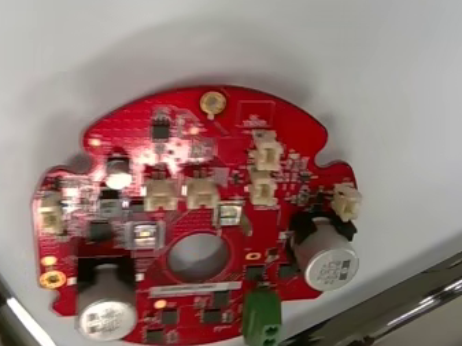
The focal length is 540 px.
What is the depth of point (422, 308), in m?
0.178
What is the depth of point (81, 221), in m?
0.145
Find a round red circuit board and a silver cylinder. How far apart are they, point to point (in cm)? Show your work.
Round red circuit board: pixel (241, 169), depth ≈ 14.6 cm
Silver cylinder: pixel (110, 306), depth ≈ 14.1 cm
Difference across the image ≈ 5.0 cm
Depth difference = 14.6 - 14.1 = 0.5 cm
Total distance = √(difference across the image² + depth difference²) = √(5.0² + 0.5²) = 5.0 cm
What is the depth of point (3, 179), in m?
0.147
